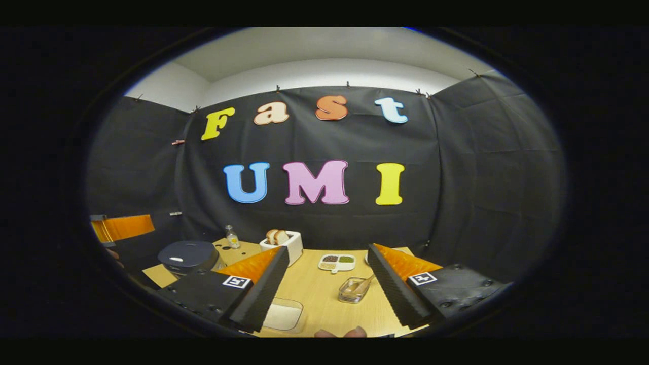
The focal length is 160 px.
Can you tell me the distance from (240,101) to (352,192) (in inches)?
41.35

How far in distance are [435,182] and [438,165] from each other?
0.12 meters

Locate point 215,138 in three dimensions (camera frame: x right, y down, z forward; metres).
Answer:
(-0.773, -0.450, 0.787)

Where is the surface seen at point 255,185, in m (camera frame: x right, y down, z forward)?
(-0.411, -0.060, 0.841)

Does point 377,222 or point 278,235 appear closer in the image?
point 278,235

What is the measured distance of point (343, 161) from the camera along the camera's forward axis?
0.77 metres

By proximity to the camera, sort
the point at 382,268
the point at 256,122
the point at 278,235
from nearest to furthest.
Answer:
1. the point at 382,268
2. the point at 278,235
3. the point at 256,122

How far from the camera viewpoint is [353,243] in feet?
2.75

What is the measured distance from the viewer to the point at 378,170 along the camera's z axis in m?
0.76

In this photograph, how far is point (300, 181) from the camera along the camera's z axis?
806 millimetres

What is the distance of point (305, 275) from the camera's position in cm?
57.2

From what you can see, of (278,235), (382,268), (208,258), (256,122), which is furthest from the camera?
(256,122)

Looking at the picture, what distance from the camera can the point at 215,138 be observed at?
78.6 centimetres

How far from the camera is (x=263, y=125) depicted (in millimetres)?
771

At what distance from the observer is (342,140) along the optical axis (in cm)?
75.3

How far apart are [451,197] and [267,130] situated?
1.18 m

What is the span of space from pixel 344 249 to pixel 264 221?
0.52 meters

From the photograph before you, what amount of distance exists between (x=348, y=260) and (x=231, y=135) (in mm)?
1087

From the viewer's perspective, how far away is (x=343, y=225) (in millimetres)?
828

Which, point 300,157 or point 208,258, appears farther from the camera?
point 300,157

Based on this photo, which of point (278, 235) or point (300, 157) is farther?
point (300, 157)

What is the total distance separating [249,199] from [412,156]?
1002 mm

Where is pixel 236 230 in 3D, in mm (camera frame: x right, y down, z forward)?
(-618, 283, 911)
